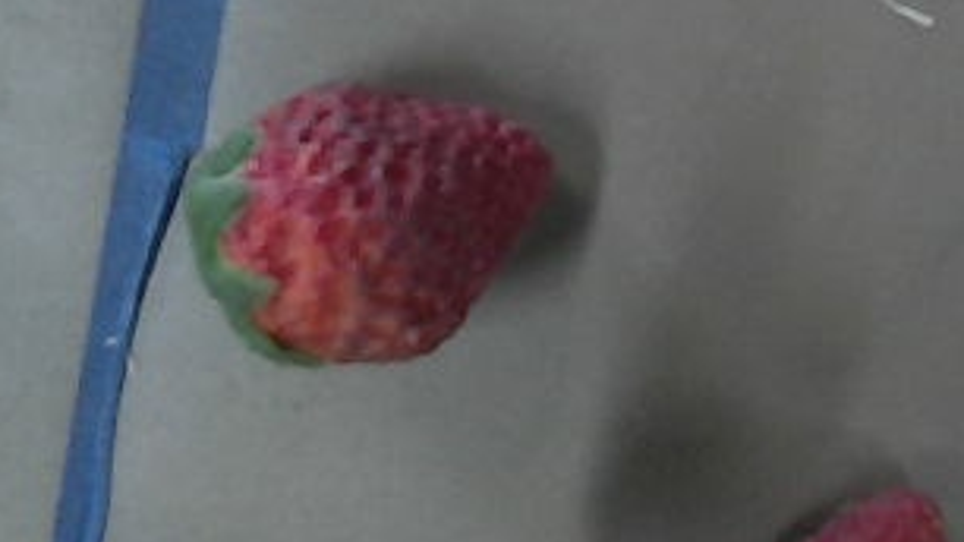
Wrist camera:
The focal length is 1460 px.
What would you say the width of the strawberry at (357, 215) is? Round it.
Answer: 4 cm.
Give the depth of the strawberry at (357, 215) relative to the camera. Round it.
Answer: 15 cm.
